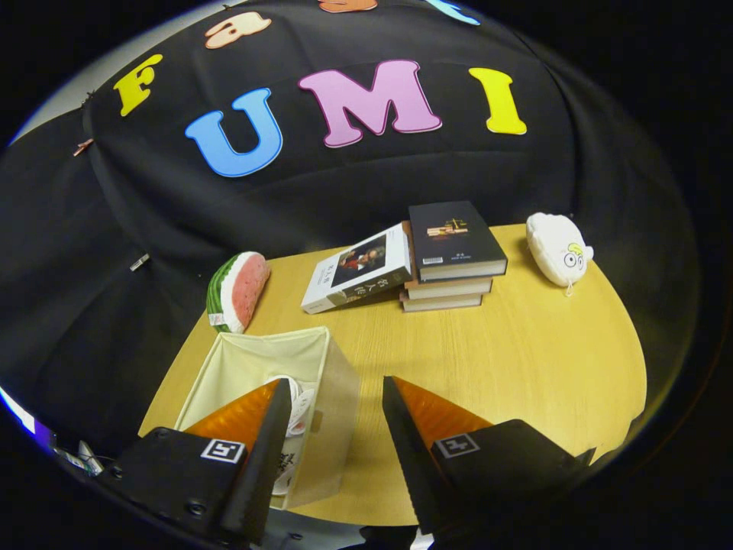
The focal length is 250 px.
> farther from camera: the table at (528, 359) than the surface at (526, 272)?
no
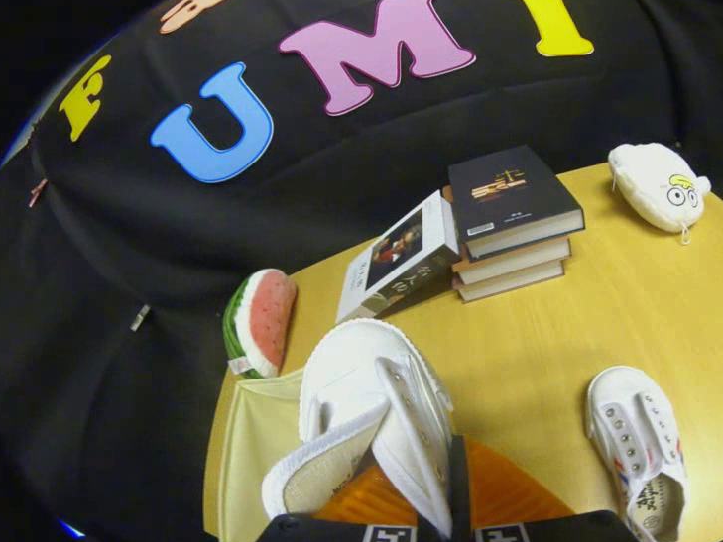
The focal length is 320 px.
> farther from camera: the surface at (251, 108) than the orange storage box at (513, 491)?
yes
